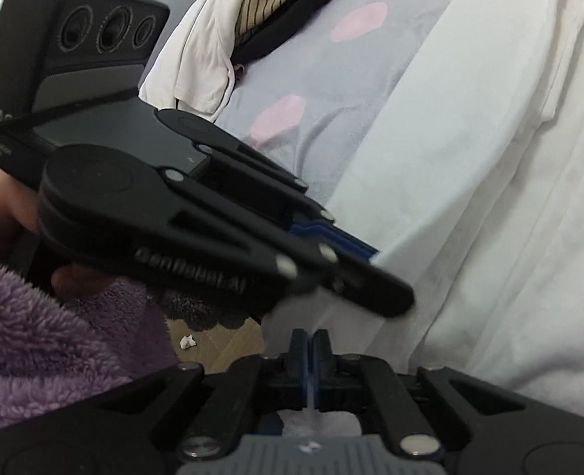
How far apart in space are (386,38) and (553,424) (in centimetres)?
34.0

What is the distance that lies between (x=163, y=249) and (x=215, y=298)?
0.02 m

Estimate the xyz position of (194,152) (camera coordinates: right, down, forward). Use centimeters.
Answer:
(-4.3, -3.7, 15.6)

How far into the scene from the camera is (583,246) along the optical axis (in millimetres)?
132

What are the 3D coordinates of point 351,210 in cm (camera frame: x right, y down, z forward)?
(3.7, -1.7, 23.3)

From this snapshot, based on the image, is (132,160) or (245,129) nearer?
(132,160)

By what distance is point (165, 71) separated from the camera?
52.8 centimetres

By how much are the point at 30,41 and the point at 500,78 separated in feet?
0.80

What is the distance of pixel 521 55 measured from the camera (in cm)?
18.9

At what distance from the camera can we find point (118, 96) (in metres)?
0.16

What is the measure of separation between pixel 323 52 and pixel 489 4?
180 millimetres

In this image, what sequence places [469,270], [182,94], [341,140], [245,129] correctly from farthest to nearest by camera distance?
[182,94], [245,129], [341,140], [469,270]

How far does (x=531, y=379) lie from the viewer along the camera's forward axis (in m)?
0.13

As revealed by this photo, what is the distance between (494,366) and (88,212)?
0.552 feet

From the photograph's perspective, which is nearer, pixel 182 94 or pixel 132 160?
pixel 132 160

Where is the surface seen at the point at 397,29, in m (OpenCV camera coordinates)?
(0.097, -0.196, 0.302)

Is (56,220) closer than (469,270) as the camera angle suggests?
Yes

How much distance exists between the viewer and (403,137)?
0.745 ft

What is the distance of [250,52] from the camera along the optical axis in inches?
17.71

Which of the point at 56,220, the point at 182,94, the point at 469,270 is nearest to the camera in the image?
the point at 56,220

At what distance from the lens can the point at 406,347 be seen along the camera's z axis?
0.17 meters

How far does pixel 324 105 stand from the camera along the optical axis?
312mm

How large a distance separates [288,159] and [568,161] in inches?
8.35
